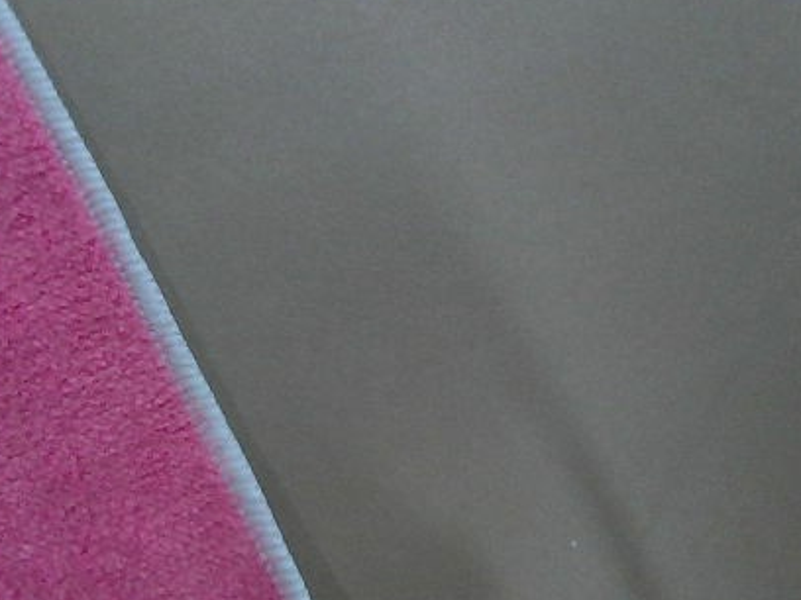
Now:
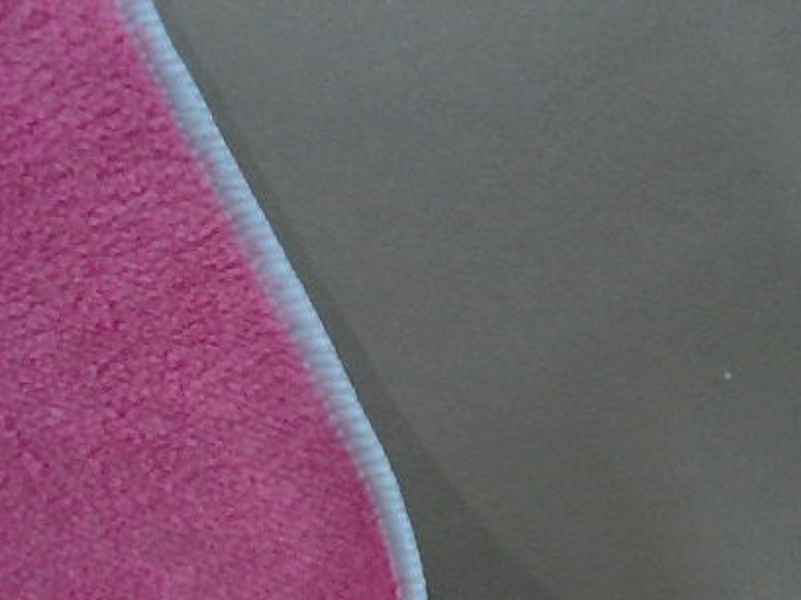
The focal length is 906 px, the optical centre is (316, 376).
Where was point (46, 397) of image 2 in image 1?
[19, 534]
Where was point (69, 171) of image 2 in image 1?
[45, 347]
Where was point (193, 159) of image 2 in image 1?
[151, 341]
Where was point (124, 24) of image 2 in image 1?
[96, 229]
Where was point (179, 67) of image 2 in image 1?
[141, 267]
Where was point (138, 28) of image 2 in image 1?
[107, 233]
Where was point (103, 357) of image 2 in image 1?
[70, 502]
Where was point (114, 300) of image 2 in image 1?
[81, 455]
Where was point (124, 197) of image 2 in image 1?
[92, 370]
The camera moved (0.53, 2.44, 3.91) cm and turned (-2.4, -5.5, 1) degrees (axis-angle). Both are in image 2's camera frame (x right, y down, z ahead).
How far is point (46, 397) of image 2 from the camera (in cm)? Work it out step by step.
In image 1: (19, 534)
Lens distortion: small
With the camera's turn undone = (19, 534) rotated by (2.4, 5.5, -1) degrees = (117, 496)
Shift in y = 496 − 397 = 99 px
Pixels from centre = 496 − 376 = 120 px
Depth = (focal length × move down − pixels from centre × move ahead) ÷ shift = (906 × 2.44 − 120 × 3.91) ÷ 99 = (2210.64 − 469.2) ÷ 99 = 1741.44 ÷ 99 = 17.6 cm
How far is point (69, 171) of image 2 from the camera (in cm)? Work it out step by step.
In image 1: (45, 347)
Lens distortion: small
With the camera's turn undone = (45, 347) rotated by (2.4, 5.5, -1) degrees = (136, 314)
Shift in y = 314 − 171 = 143 px
Pixels from centre = 314 − 376 = -62 px
Depth = (focal length × move down − pixels from centre × move ahead) ÷ shift = (906 × 2.44 − (-62) × 3.91) ÷ 143 = (2210.64 − (-242.42)) ÷ 143 = 2453.06 ÷ 143 = 17.2 cm
